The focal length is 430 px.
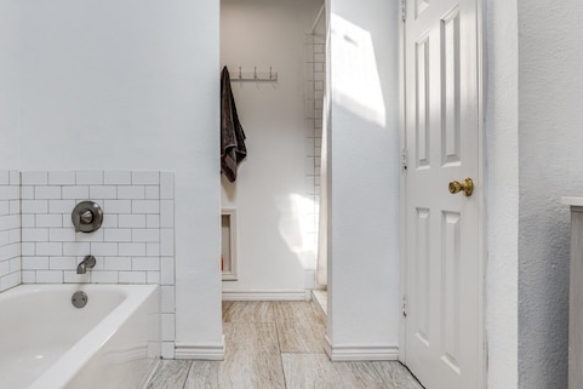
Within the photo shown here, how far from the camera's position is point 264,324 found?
277 cm

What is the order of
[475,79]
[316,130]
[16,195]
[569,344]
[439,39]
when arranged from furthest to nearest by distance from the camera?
1. [316,130]
2. [16,195]
3. [439,39]
4. [475,79]
5. [569,344]

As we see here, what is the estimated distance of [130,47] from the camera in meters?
2.14

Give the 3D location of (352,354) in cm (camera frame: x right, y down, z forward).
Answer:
(30, 81, 223)

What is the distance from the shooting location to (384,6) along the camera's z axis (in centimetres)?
223

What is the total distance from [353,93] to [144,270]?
1408 mm

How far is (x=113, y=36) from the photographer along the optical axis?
6.99 feet

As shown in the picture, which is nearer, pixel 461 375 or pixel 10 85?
pixel 461 375

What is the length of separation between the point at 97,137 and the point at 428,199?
1.65 meters

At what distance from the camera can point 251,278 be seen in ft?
10.9

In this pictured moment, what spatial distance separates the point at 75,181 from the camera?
7.02 ft

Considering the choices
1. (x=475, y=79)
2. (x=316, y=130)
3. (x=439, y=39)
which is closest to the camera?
(x=475, y=79)

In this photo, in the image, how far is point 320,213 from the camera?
3.20m

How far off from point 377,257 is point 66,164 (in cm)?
168

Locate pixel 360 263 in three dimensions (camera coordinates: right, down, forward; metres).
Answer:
(0.35, 0.35, 2.24)

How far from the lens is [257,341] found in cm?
246

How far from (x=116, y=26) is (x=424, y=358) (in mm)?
2179

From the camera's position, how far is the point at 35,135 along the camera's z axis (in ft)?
6.95

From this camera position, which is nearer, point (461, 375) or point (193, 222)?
point (461, 375)

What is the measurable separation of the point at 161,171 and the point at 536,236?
1645 mm

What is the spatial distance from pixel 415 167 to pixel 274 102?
1.56m

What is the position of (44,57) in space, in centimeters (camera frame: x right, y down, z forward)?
(-128, -71, 210)

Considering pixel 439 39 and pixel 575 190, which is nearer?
pixel 575 190
